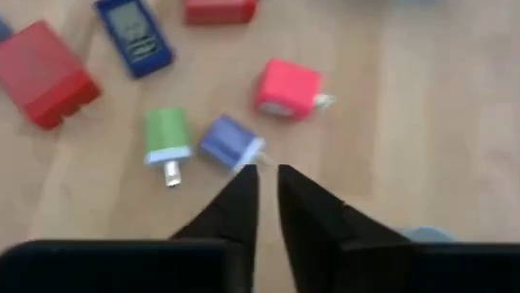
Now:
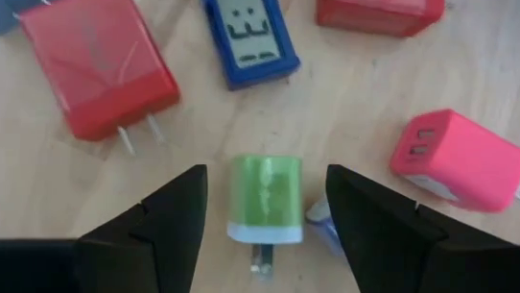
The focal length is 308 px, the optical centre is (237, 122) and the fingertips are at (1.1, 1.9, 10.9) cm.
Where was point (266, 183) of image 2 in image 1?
[163, 124]
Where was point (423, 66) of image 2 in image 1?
[264, 38]
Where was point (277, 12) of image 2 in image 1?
[157, 22]
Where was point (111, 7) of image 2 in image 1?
[41, 40]
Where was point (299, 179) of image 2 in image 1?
[186, 118]
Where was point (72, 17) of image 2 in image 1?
[15, 51]
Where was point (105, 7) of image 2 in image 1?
[36, 41]
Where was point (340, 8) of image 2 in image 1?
[194, 12]
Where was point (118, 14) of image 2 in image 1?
[46, 45]
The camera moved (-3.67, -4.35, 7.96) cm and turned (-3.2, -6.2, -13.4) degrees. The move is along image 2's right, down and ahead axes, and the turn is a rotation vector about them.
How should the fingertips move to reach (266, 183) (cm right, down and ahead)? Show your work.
Match in image 1: (163, 124)
Lens distortion: small
Corrected for the turn = (163, 124) rotated by (3.2, 6.2, 13.4) degrees = (201, 94)
Shift in y = 94 − 183 = -89 px
Pixels from centre = 94 − 122 = -28 px
Depth = (focal length × move down − pixels from centre × move ahead) / shift = (308 × (-4.35) − (-28) × 7.96) / (-89) = (-1339.8 − (-222.88)) / (-89) = -1116.92 / (-89) = 12.5 cm
Right of the camera = (x − centre x) × depth / focal length = (266 − 237) × 12.5 / 308 = 1.2 cm
Down from the camera = (y − centre y) × depth / focal length = (183 − 122) × 12.5 / 308 = 2.5 cm
Offset = (right, down, depth) − fingertips = (1.2, 2.5, 12.5) − (1.1, 1.9, 10.9) = (0.1, 0.6, 1.6) cm
If I closed now, would that point be between the fingertips? maybe
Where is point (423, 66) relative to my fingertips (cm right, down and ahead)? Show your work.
Match in image 1: (264, 38)
Lens distortion: small
Corrected for the turn = (264, 38) rotated by (3.2, 6.2, 13.4) degrees = (320, 30)
Shift in x = 320 − 423 = -103 px
Pixels from centre = 320 − 237 = 83 px
Depth = (focal length × move right − pixels from centre × move ahead) / shift = (308 × (-3.67) − 83 × 7.96) / (-103) = (-1130.36 − 660.68) / (-103) = -1791.04 / (-103) = 17.4 cm
Right of the camera = (x − centre x) × depth / focal length = (423 − 237) × 17.4 / 308 = 10.5 cm
Down from the camera = (y − centre y) × depth / focal length = (66 − 122) × 17.4 / 308 = -3.2 cm
Offset = (right, down, depth) − fingertips = (10.5, -3.2, 17.4) − (1.1, 1.9, 10.9) = (9.4, -5.1, 6.5) cm
If I closed now, would that point be between the fingertips? no
